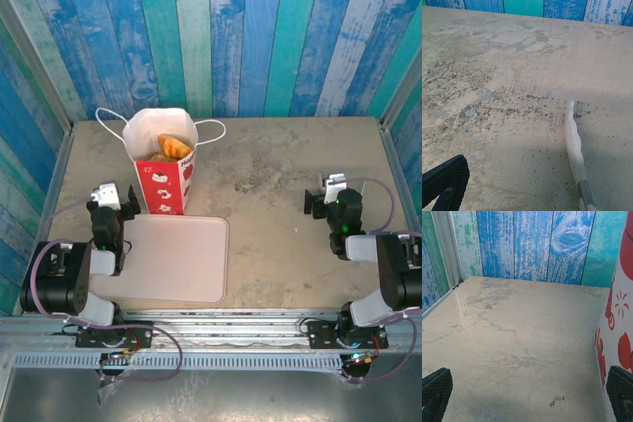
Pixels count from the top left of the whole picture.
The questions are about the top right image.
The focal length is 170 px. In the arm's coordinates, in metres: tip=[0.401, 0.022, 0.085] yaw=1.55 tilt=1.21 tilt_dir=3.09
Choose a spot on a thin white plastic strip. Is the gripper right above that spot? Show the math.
Thin white plastic strip: pixel (573, 136)
Going straight down, the gripper lands at: (544, 197)
Gap right in the picture ≈ 0.032 m
Gap up in the picture ≈ 0.064 m
Picture right, in the arm's axes = (cos(yaw), sin(yaw)) = (cos(1.55), sin(1.55)) = (0.021, 1.000)
Picture up, in the arm's axes = (-sin(yaw), cos(yaw)) = (-1.000, 0.021)
Move = gap right × picture right + gap up × picture up = 0.032 × (0.021, 1.000) + 0.064 × (-1.000, 0.021) = (-0.063, 0.033) m
Target = tip + move = (0.401, 0.022) + (-0.063, 0.033) = (0.338, 0.055) m
Distance to move = √((-0.063)² + 0.033²) = 0.071 m
Lined up (within 0.02 m)? 0.071 ≥ 0.02, so no
